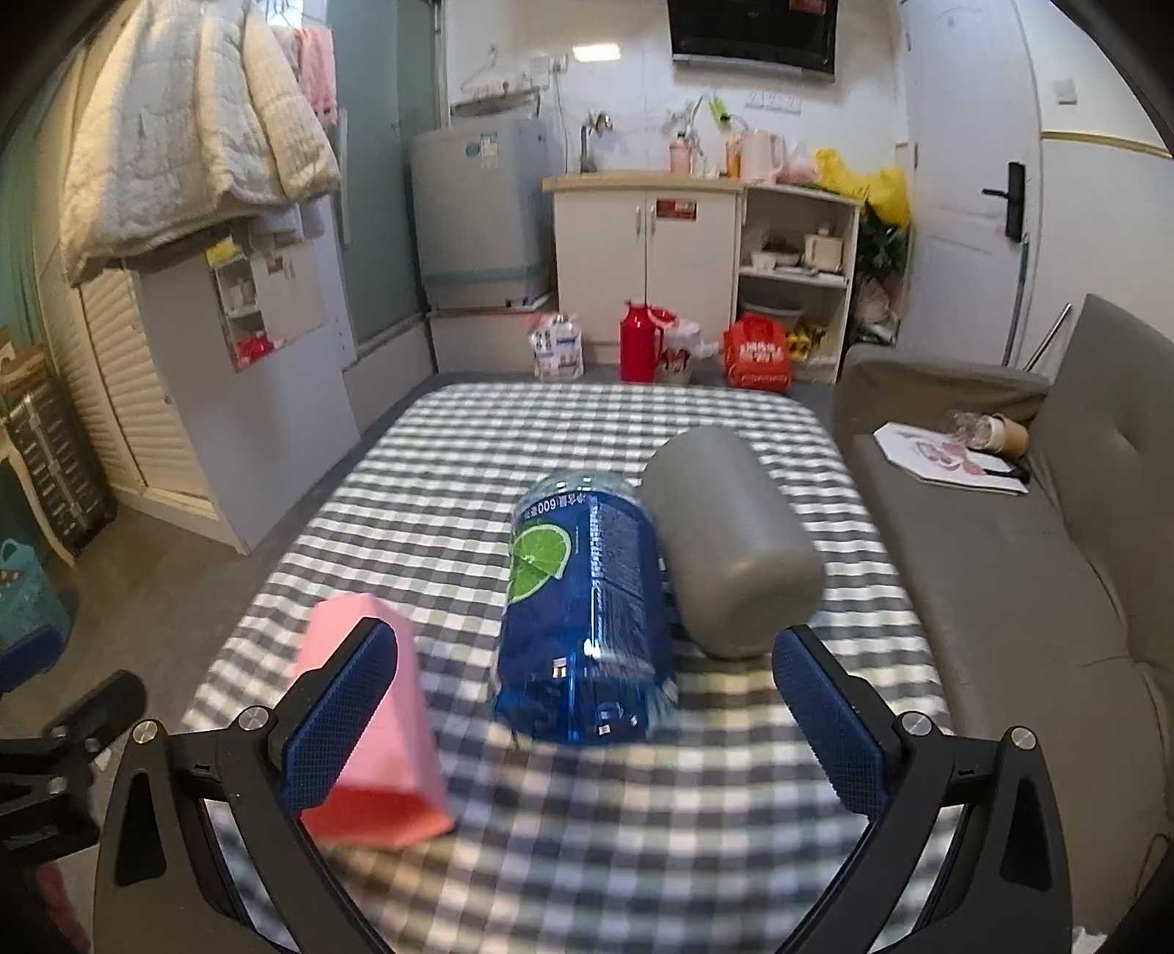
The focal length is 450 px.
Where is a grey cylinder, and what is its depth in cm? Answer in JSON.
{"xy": [743, 561], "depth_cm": 16.8}
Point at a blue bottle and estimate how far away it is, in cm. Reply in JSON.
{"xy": [585, 654], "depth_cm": 13.5}
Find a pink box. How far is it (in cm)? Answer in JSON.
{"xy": [385, 800], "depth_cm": 10.7}
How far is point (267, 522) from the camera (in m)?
1.067
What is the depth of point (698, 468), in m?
0.216
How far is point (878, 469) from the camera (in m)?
0.685
